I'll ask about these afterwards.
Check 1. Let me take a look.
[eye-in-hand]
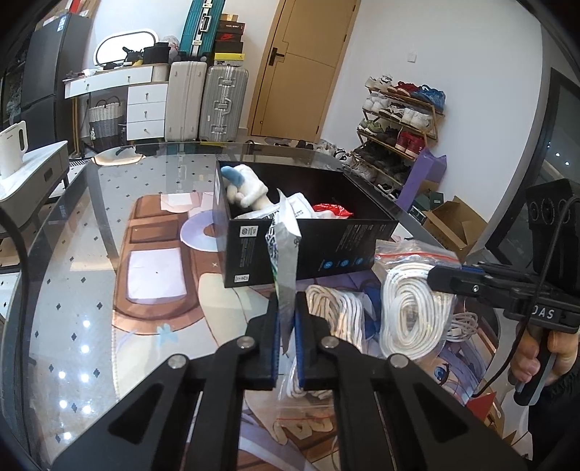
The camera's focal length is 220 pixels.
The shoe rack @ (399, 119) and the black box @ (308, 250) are 161 cm apart.
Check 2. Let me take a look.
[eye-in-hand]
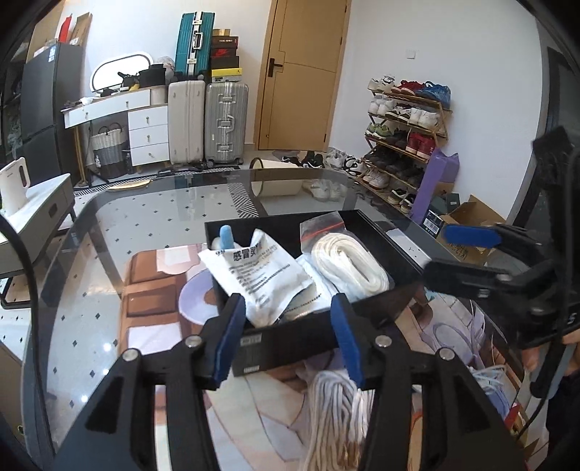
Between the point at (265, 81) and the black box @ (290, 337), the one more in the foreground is the black box @ (290, 337).
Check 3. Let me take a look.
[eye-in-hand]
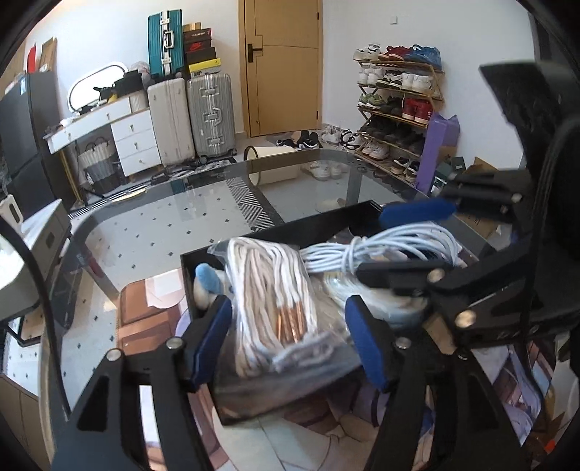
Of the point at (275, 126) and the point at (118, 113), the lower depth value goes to the point at (118, 113).
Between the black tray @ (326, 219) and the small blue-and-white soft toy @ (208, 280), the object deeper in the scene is the black tray.
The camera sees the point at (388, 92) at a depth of 132 cm.
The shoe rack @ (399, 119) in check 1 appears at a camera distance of 129 cm.
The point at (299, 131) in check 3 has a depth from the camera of 230 cm.
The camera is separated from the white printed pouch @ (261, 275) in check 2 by 16 cm.
